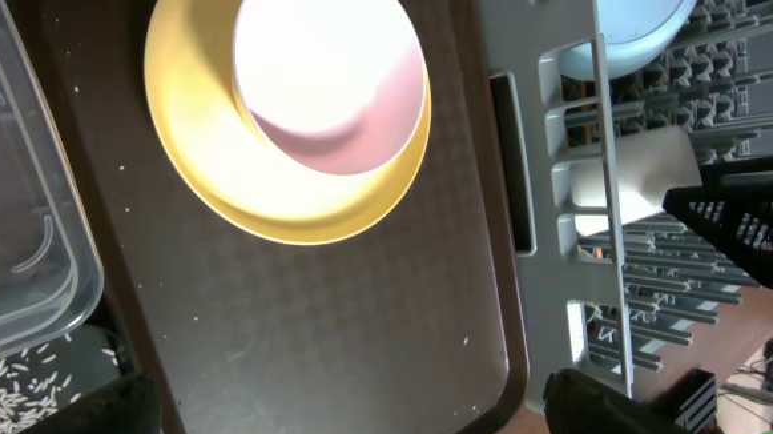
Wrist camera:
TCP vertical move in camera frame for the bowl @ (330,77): Up.
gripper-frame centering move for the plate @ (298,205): 3.4 cm left, then 3.2 cm down.
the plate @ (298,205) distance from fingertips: 20.0 cm.
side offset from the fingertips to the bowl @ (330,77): 1.3 cm left.
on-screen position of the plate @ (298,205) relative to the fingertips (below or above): Above.
